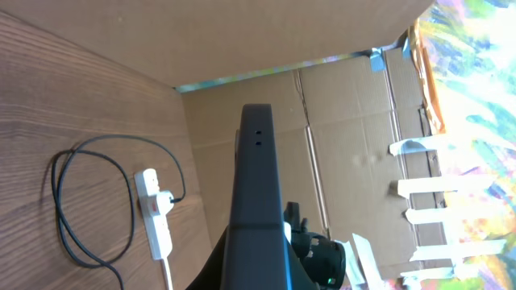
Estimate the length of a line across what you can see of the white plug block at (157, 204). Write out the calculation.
True size ≈ 20.6 cm
Edges: (149, 168), (169, 254)
Size in the image = √((169 − 149)² + (254 − 168)²) = 88 px
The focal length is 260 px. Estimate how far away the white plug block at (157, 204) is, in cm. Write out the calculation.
Distance from the camera = focal length × true size ÷ size in the image = 260 × 20.6 ÷ 88 = 60.9 cm
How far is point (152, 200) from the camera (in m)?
0.57
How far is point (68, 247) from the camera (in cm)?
37.5
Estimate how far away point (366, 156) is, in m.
0.91
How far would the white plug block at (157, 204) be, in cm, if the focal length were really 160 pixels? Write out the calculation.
Distance from the camera = focal length × true size ÷ size in the image = 160 × 20.6 ÷ 88 = 37.5 cm
